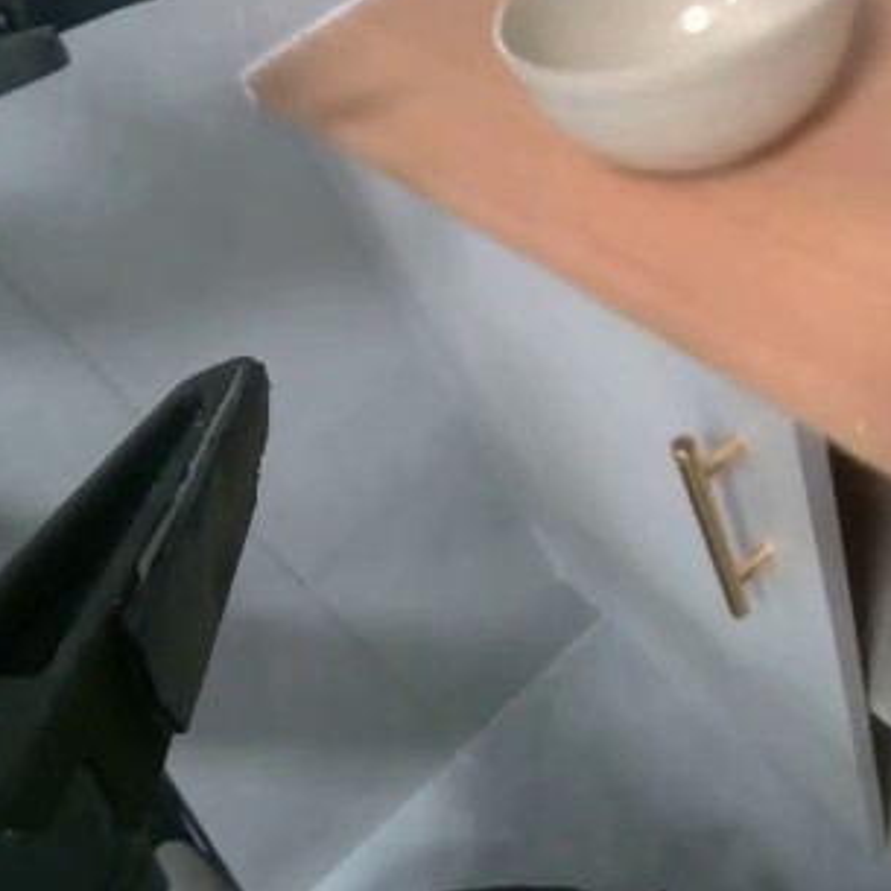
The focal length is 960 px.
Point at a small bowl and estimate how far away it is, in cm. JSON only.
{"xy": [673, 21], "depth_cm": 44.3}
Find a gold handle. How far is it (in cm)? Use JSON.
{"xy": [699, 468], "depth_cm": 40.6}
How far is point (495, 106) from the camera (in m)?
0.48
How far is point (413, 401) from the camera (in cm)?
81.7
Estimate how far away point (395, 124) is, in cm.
49.6
